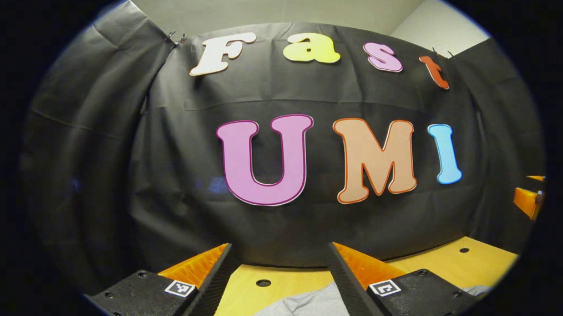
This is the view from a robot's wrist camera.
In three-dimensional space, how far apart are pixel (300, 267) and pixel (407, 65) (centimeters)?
111.0 cm
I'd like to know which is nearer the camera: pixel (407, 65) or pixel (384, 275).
Pixel (384, 275)
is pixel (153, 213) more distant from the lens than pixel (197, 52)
No
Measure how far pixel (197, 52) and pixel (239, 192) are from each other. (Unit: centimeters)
77.8 cm
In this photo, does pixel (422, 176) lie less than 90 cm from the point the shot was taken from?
Yes
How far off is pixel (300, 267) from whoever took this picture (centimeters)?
53.2 cm
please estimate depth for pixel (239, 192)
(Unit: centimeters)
54.6 cm
